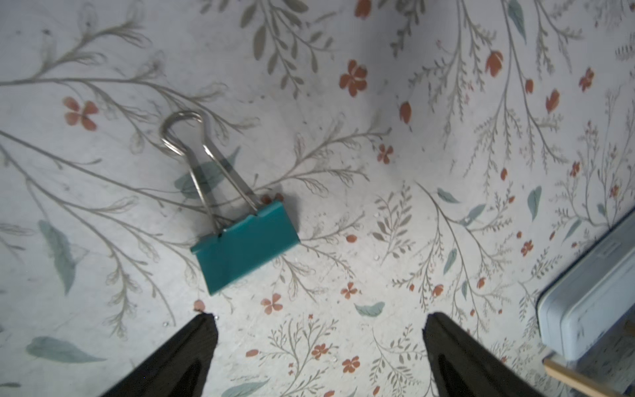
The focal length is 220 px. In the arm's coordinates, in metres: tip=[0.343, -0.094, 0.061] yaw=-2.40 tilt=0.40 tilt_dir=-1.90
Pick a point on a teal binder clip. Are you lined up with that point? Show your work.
Teal binder clip: pixel (230, 252)
Spot straight below the gripper: (290, 263)
Gap right in the picture ~ -0.033 m
Gap up in the picture ~ 0.020 m
Picture right, in the arm's axes = (cos(yaw), sin(yaw)) = (cos(-2.40), sin(-2.40)) = (-0.737, -0.675)
Picture up, in the arm's axes = (-sin(yaw), cos(yaw)) = (0.675, -0.737)
Move = gap right * picture right + gap up * picture up = -0.033 * (-0.737, -0.675) + 0.020 * (0.675, -0.737) = (0.038, 0.008) m
Goal = tip + move = (0.343, -0.094) + (0.038, 0.008) = (0.381, -0.086) m
Length of the move = sqrt(0.038**2 + 0.008**2) = 0.039 m
Lined up (within 0.02 m)? 0.039 >= 0.02, so no
